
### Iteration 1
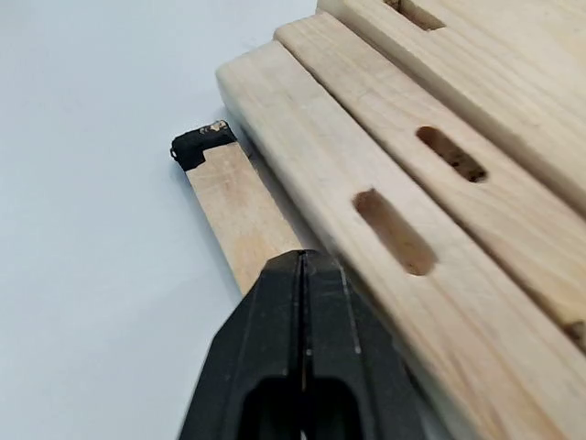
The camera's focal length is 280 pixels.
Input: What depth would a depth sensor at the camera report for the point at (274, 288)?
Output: around 2.7 in
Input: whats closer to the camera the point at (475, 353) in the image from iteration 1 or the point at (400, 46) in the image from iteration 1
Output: the point at (475, 353) in the image from iteration 1

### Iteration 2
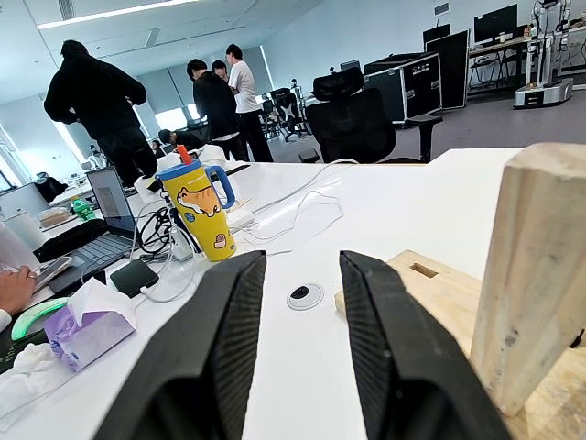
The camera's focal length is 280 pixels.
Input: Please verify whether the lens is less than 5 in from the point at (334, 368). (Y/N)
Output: N

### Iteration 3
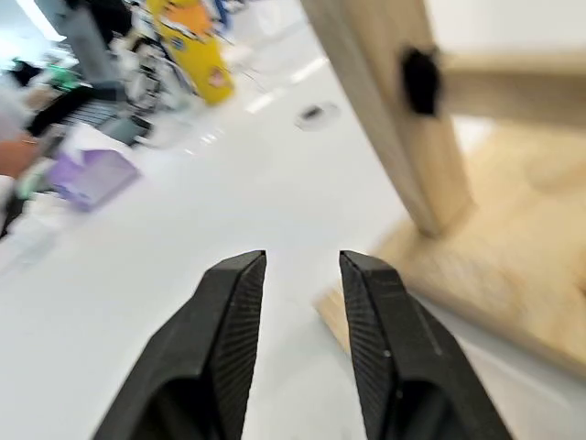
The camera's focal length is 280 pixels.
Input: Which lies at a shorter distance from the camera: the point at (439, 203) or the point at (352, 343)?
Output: the point at (352, 343)
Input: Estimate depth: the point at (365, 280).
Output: around 2.9 in
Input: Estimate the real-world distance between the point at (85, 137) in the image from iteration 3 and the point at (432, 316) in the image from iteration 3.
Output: around 21.1 in
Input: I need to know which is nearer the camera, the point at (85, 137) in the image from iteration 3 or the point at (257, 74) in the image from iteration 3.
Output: the point at (85, 137) in the image from iteration 3

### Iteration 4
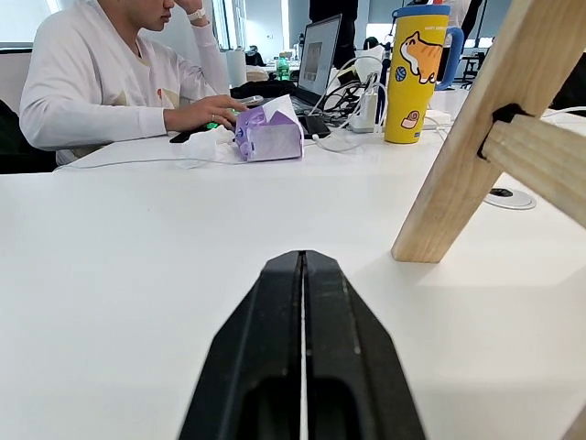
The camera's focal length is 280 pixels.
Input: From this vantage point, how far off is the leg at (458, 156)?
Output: around 6.3 in
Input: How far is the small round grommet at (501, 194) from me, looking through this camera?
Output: around 12.8 in
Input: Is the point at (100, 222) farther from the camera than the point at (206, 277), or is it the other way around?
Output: the point at (100, 222)
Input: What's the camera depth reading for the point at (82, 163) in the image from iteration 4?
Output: around 19.0 in
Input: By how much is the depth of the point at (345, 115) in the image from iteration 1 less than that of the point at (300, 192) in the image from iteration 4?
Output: 9.6 in
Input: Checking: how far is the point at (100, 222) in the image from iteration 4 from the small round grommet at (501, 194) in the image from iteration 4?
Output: around 17.9 in
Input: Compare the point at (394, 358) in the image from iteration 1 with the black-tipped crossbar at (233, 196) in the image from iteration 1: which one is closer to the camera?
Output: the point at (394, 358) in the image from iteration 1
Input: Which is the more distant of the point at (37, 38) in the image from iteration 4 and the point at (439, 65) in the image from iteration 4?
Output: the point at (37, 38) in the image from iteration 4
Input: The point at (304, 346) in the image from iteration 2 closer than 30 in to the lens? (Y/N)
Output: Y
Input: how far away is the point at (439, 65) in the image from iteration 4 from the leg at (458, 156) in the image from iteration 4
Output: around 17.2 in
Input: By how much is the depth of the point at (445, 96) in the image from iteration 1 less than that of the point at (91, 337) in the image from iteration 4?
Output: 2.1 in
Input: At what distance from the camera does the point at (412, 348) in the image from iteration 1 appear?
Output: around 3.0 in
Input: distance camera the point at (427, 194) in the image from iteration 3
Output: around 5.9 in
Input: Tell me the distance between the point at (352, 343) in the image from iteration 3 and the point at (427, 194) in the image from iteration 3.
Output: around 4.0 in
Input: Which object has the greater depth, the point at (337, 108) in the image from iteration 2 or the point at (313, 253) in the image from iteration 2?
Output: the point at (337, 108) in the image from iteration 2
